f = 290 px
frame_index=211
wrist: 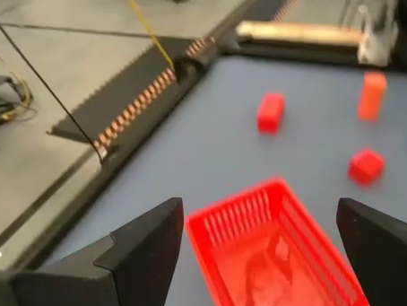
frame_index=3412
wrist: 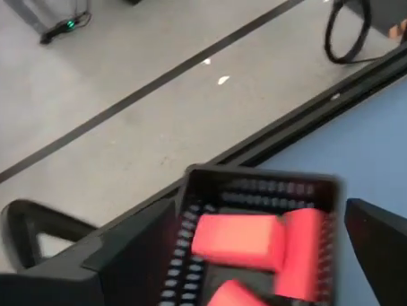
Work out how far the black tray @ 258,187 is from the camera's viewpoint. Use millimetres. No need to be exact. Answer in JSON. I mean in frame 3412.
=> {"value_mm": 209}
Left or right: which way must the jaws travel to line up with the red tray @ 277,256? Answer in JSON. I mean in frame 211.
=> {"value": "right"}
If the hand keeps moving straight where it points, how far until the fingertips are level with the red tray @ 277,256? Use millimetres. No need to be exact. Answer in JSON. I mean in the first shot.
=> {"value_mm": 160}
